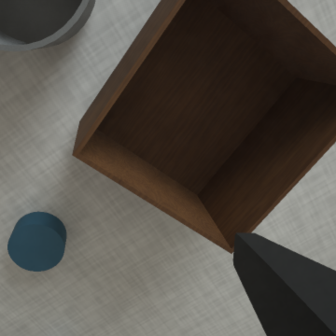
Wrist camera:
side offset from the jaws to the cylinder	2.5 inches left
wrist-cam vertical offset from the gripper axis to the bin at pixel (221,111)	1.4 inches up
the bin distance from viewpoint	10.6 inches
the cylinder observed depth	11.0 inches
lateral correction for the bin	Right
